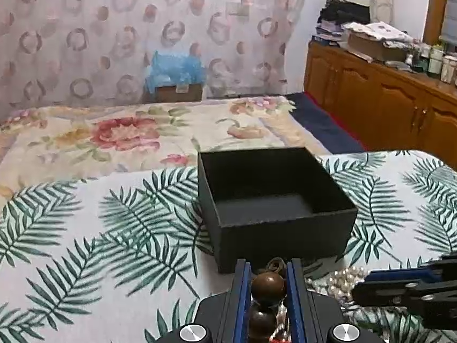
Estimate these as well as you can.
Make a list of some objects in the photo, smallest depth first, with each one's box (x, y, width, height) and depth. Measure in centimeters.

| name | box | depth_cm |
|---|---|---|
| black box | [198, 148, 159, 125] | 37.5 |
| cardboard box | [347, 32, 61, 29] | 187.5 |
| cardboard box | [143, 84, 61, 19] | 193.7 |
| blue plastic bag | [146, 52, 60, 42] | 195.9 |

